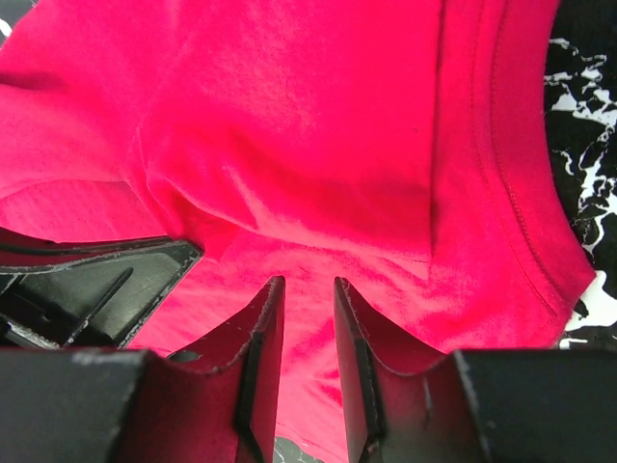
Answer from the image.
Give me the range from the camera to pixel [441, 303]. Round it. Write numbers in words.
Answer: Seven inches.
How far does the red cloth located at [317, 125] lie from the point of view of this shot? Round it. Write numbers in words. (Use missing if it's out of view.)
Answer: Seven inches.
